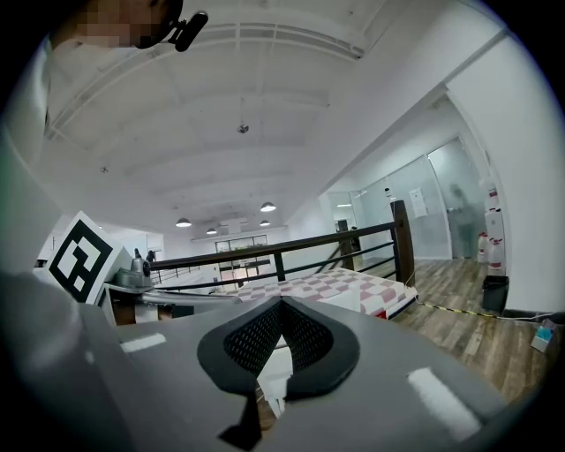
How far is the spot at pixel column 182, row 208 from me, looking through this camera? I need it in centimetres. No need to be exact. 462cm
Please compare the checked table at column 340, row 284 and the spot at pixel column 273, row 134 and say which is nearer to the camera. the checked table at column 340, row 284
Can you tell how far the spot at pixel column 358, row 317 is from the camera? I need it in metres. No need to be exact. 0.06m
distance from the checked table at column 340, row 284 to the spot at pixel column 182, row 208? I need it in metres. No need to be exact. 6.00m
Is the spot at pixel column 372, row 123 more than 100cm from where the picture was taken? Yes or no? yes
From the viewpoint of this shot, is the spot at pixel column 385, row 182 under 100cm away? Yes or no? no
